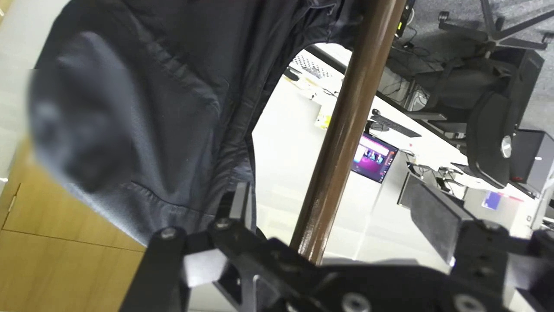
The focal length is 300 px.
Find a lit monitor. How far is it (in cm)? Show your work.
Position in the image: (373, 158)
Opposite edges: (365, 176), (380, 140)
Size in the image = √((380 - 365)² + (176 - 140)²) = 39 px
Real size ≈ 34.8 cm
Depth = focal length × real size / size in the image = 300 × 34.8 / 39 = 267.7 cm
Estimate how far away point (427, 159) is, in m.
3.102
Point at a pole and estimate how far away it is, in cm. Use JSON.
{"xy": [346, 130], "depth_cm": 32.2}
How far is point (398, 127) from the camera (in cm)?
240.2
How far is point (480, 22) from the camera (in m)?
1.914
